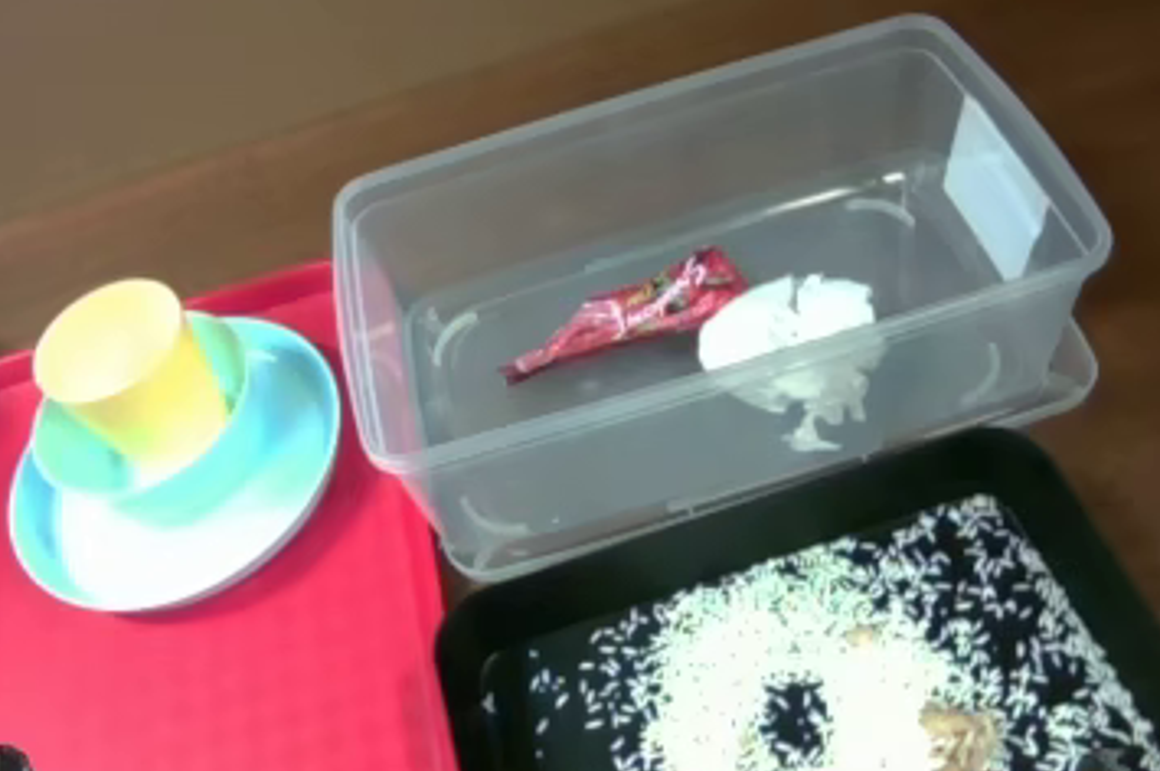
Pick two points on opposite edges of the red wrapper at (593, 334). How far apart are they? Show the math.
Actual size ≈ 13.3 cm
Edges: (503, 374), (736, 272)
Apparent size = sqrt((736 - 503)^2 + (374 - 272)^2) = 254 px
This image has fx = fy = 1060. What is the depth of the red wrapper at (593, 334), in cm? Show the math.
Depth = focal length * actual size / apparent size = 1060 * 13.3 / 254 = 55.5 cm
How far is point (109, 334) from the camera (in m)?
0.51
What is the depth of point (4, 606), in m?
0.54
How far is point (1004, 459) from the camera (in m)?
0.46
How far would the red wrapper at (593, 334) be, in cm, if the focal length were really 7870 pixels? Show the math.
Depth = focal length * actual size / apparent size = 7870 * 13.3 / 254 = 412.1 cm
